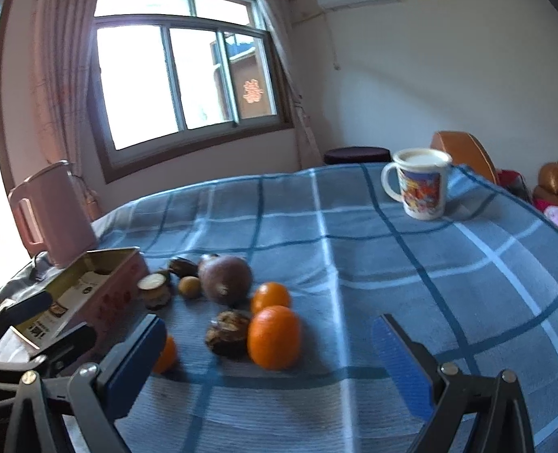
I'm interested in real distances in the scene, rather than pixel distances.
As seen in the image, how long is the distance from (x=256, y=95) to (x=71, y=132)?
5.724ft

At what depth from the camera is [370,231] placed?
341 millimetres

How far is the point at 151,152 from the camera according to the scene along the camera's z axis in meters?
1.30

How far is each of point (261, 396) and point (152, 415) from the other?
8.6 cm

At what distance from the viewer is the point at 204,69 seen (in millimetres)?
1590

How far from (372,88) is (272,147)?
1.20 m

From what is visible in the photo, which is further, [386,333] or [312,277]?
[312,277]

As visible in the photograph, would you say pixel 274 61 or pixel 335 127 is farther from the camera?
pixel 335 127

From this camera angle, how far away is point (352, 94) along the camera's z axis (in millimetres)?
2229

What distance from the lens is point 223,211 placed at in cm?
46.8

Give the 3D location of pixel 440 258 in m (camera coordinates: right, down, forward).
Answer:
(0.194, 0.035, 0.249)

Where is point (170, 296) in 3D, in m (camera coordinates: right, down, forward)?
(-0.128, 0.081, 0.263)

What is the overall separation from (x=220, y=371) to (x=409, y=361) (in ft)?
0.49

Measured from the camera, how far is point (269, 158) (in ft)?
7.17

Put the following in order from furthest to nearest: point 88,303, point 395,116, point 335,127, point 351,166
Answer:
1. point 335,127
2. point 395,116
3. point 351,166
4. point 88,303

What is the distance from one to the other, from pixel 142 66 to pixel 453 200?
173.2 cm

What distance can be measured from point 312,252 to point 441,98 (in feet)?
7.88

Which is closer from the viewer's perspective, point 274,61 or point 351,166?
point 351,166

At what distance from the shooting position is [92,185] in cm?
99.2

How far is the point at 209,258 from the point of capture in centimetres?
27.6

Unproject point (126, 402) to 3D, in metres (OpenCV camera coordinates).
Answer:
(-0.054, 0.062, 0.059)

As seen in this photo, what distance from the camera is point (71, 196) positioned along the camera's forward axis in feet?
1.35

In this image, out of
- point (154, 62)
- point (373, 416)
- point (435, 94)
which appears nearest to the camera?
point (373, 416)
